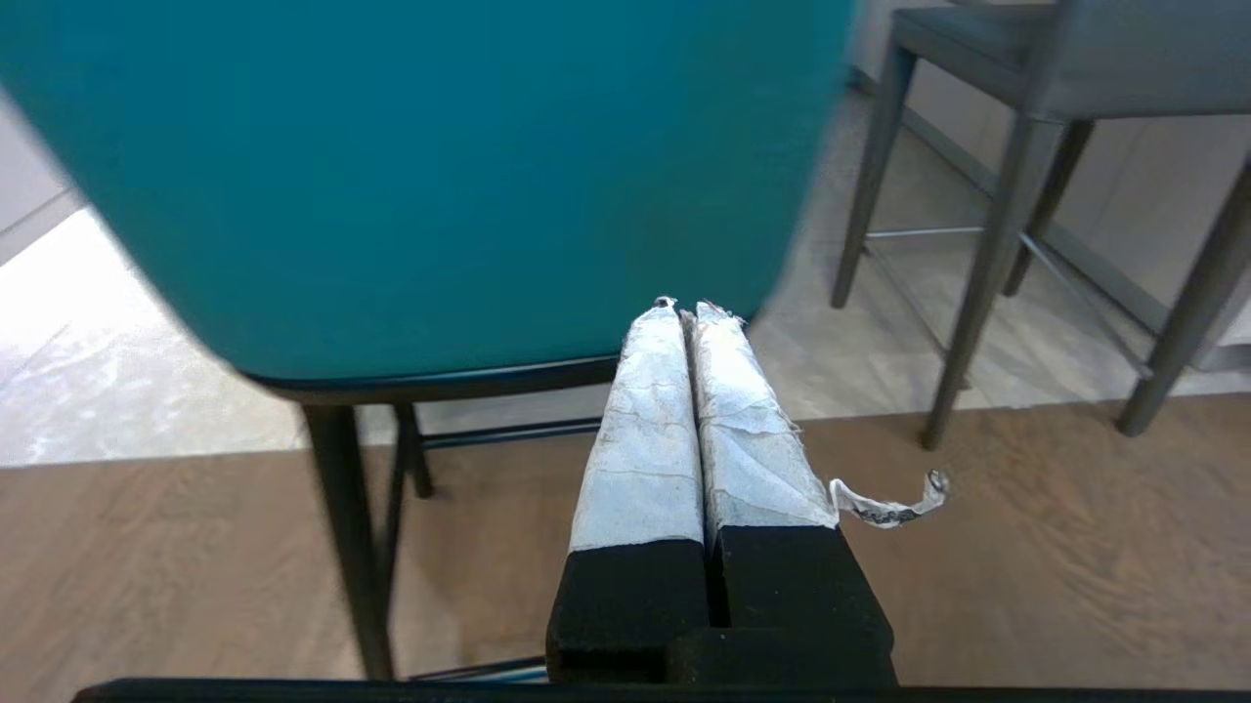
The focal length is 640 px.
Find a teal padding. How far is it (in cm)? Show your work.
Pixel: (410, 184)
Opposite edges: (82, 189), (805, 189)
Size in pixels = 805 - 82 = 723 px
Actual size ≈ 32.5 cm
Depth = focal length × actual size / size in pixels = 640 × 32.5 / 723 = 28.8 cm
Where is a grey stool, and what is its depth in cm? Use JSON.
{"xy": [1083, 62], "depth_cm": 68.6}
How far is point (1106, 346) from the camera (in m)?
1.25
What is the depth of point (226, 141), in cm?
24.2
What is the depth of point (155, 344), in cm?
129.4
